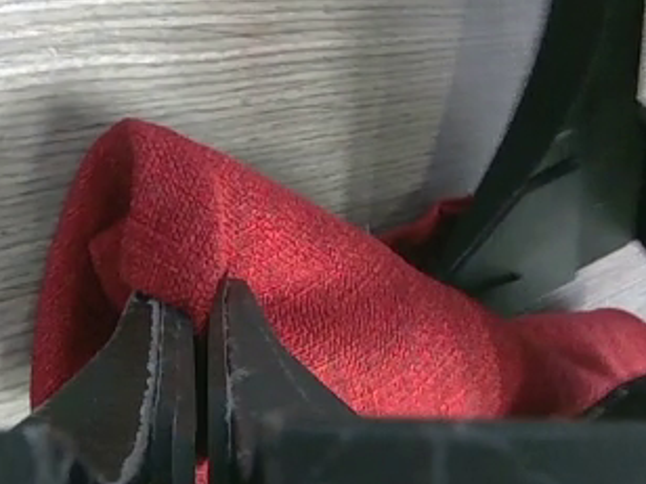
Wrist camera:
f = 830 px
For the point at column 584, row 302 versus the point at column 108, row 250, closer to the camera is the point at column 108, row 250.
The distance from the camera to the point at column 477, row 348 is 19.8 centimetres.
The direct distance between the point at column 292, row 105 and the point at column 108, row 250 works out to 6.7 centimetres.
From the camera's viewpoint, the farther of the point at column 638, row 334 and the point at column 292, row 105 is the point at column 638, row 334.
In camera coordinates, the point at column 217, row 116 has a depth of 17.2 centimetres.
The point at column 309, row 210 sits 16.9 centimetres from the camera.
